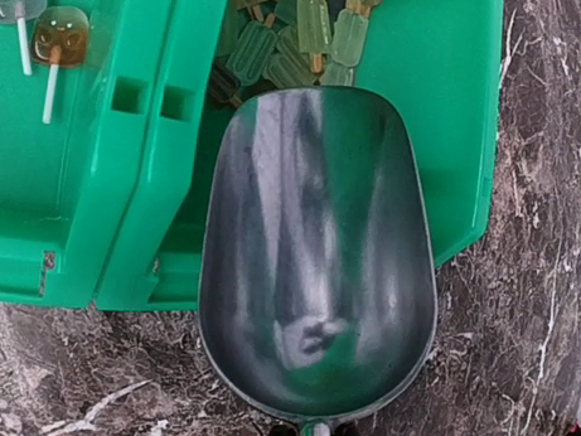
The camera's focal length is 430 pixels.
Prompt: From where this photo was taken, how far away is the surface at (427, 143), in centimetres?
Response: 16.4

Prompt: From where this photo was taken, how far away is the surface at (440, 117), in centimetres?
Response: 15.9

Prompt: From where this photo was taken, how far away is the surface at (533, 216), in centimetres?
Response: 35.9

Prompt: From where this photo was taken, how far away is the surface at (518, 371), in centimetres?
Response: 40.7

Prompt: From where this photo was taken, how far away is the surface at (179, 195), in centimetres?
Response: 8.9

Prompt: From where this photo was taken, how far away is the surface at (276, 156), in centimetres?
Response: 10.7

